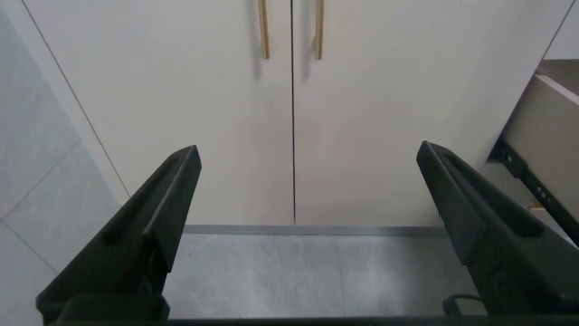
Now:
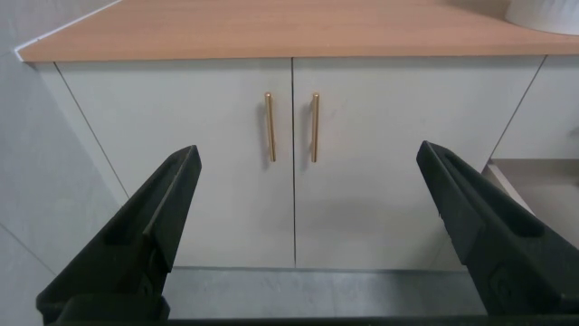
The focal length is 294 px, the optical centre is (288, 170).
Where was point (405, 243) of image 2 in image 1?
[425, 189]
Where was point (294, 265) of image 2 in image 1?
[293, 222]
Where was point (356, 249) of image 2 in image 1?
[367, 198]
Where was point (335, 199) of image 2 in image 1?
[343, 124]
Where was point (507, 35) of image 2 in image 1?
out of view
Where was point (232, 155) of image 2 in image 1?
[216, 56]
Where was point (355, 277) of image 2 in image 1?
[364, 240]
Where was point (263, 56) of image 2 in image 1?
out of view
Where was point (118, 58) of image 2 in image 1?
out of view
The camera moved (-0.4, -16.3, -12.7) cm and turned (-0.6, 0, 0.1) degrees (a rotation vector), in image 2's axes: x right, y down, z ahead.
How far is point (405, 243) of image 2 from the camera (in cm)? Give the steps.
Same point in image 1: (425, 189)
Lens distortion: small
With the camera's turn undone = (425, 189) rotated by (0.6, 0, -0.1) degrees = (425, 186)
Shift in y = 186 − 243 = -57 px
Pixels from centre = 186 − 170 = 16 px
Depth = (focal length × move down − pixels from centre × move ahead) / shift = (294 × (-16.3) − 16 × (-12.7)) / (-57) = (-4792.2 − (-203.2)) / (-57) = -4589 / (-57) = 80.5 cm
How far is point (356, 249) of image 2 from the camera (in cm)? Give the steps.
Same point in image 1: (367, 198)
Lens distortion: small
With the camera's turn undone = (367, 198) rotated by (0.6, 0, -0.1) degrees = (367, 195)
Shift in y = 195 − 249 = -54 px
Pixels from centre = 195 − 170 = 25 px
Depth = (focal length × move down − pixels from centre × move ahead) / shift = (294 × (-16.3) − 25 × (-12.7)) / (-54) = (-4792.2 − (-317.5)) / (-54) = -4474.7 / (-54) = 82.9 cm
